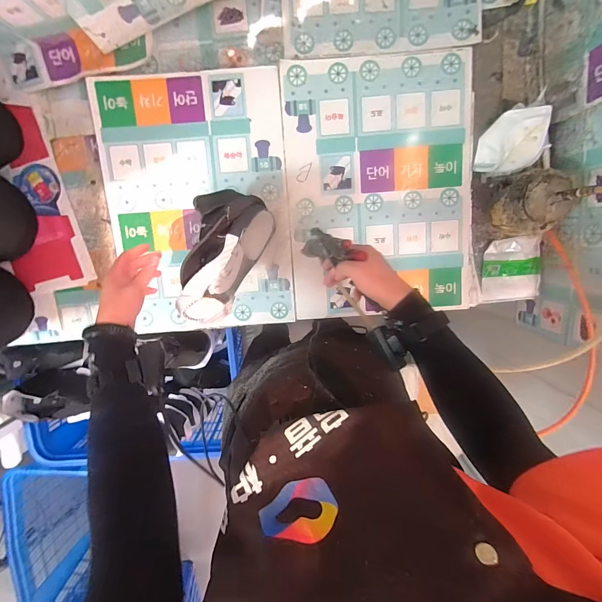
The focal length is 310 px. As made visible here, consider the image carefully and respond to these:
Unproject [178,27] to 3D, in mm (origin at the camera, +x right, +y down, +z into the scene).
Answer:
(-251, -559, 633)

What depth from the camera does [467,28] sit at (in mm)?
615

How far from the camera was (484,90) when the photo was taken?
643 millimetres

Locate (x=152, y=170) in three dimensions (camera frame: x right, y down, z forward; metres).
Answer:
(-0.321, -0.281, 0.667)

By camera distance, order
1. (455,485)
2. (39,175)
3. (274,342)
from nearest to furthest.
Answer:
(455,485) → (39,175) → (274,342)

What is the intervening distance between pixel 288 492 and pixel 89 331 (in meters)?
0.361

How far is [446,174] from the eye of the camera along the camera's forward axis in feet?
2.179

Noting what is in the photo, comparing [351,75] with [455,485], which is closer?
[455,485]

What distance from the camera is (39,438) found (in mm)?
1213

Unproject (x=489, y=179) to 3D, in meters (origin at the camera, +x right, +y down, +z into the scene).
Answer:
(0.404, -0.260, 0.662)

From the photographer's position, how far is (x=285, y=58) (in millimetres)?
632

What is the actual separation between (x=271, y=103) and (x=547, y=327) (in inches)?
31.12

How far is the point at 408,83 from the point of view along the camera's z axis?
25.01 inches

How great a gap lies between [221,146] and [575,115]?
0.699 metres

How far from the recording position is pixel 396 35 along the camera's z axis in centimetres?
62.5

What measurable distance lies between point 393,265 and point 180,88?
1.916 ft

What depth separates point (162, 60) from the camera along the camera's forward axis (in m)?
0.640

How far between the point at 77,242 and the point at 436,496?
0.816 meters

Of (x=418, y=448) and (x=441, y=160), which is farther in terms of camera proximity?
(x=441, y=160)

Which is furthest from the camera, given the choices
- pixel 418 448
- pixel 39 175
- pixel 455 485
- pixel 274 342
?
pixel 274 342

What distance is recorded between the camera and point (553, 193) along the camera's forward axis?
547 millimetres

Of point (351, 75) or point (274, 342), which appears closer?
point (351, 75)

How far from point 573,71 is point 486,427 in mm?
685
